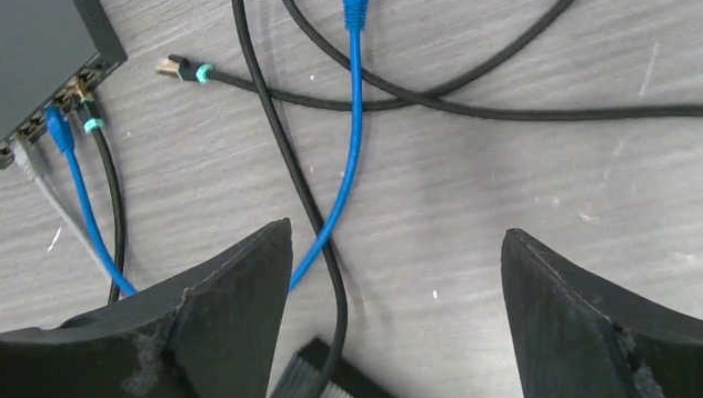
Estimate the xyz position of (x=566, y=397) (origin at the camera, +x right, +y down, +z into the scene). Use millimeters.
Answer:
(40, 37, 86)

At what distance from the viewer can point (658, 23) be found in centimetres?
22.3

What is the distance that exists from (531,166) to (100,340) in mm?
233

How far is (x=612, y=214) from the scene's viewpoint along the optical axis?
23.7cm

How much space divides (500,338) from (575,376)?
19.5 cm

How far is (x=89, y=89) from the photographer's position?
1.220 feet

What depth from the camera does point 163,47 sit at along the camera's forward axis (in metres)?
0.349

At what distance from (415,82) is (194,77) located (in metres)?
0.153

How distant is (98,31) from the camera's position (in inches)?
13.84

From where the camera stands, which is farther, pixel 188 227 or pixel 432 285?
pixel 188 227

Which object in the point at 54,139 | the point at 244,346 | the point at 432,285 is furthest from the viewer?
the point at 54,139

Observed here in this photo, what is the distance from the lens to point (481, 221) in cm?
26.6

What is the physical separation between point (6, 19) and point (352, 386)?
0.362 meters

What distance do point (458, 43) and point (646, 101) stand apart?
104 millimetres

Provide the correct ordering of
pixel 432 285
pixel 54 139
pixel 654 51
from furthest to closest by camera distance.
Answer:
pixel 54 139, pixel 432 285, pixel 654 51

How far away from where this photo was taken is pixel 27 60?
368mm

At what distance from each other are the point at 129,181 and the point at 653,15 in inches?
13.95

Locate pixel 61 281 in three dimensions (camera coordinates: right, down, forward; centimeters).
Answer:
(-22.6, 6.4, 40.2)

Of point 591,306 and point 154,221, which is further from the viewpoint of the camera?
point 154,221

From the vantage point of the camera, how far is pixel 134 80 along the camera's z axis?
361mm

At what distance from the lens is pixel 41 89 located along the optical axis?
1.195 feet

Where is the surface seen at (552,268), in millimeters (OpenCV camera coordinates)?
(44, 15, 101)

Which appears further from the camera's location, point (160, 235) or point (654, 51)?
point (160, 235)
